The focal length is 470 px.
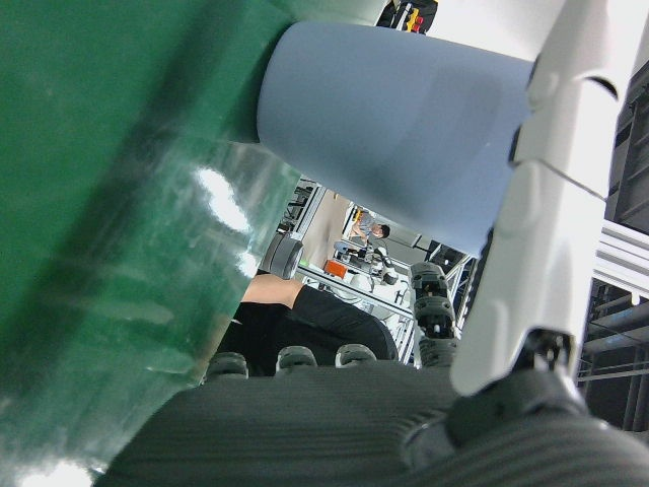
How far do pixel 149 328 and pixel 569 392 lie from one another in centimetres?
14.3

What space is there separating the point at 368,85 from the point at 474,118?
0.04 metres

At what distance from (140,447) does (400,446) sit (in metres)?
0.05

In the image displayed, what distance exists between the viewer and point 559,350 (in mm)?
72

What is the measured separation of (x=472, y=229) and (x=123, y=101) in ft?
0.37

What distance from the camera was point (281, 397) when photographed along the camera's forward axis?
0.09 m

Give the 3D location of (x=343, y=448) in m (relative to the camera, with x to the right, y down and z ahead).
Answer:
(0.003, 0.033, 0.078)

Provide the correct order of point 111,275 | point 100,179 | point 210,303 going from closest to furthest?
point 100,179, point 111,275, point 210,303

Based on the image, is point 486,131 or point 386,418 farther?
point 486,131

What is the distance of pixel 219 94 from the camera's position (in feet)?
0.49

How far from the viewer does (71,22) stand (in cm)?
8.2

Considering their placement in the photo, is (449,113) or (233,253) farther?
(233,253)

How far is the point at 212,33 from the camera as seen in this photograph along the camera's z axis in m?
0.13

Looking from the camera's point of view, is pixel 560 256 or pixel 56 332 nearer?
pixel 560 256

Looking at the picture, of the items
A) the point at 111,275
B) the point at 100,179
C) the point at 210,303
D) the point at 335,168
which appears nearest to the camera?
the point at 100,179

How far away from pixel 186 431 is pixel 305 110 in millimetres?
122

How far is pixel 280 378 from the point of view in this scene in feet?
0.33

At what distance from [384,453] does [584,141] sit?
0.06 m

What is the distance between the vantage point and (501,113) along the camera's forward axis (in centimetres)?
14.4

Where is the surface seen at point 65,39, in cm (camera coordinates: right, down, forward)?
(-4.6, -3.6, 8.2)

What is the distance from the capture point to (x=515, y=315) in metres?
0.07

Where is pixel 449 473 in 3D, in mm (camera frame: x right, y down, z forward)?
(18, 33, 69)

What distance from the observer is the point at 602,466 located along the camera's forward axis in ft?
0.20
